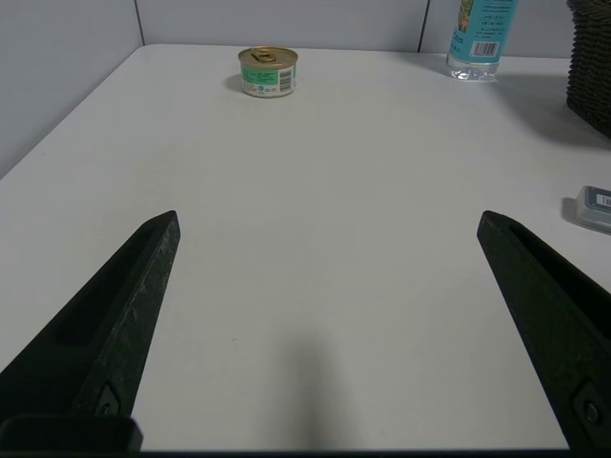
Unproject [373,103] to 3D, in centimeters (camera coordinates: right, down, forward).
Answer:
(8.2, -15.2, 49.7)

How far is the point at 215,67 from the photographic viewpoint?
0.572 m

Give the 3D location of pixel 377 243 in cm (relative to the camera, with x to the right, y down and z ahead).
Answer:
(5.3, 1.1, 30.8)

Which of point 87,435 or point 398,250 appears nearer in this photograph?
point 87,435

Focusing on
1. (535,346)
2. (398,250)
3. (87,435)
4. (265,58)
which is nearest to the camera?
(87,435)

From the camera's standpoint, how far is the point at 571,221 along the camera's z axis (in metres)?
0.337

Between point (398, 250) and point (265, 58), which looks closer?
point (398, 250)

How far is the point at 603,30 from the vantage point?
411mm

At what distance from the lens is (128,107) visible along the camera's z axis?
0.462 metres

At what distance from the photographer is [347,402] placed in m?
0.217

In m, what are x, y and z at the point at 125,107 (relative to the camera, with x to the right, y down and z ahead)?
(-0.207, -0.140, 0.462)

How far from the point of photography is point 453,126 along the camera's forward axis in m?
0.459

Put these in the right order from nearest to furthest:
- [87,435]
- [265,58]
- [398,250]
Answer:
[87,435]
[398,250]
[265,58]

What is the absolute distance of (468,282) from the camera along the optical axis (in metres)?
0.283

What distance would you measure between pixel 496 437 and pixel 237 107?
403mm

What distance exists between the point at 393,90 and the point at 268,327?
396 mm

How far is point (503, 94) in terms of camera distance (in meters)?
0.533

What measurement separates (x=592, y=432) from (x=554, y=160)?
1.275 ft

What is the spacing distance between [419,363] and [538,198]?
211mm

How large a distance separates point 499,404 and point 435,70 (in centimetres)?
49.7

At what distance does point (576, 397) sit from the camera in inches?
3.53

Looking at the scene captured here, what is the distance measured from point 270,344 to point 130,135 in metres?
0.289

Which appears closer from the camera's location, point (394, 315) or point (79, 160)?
point (394, 315)
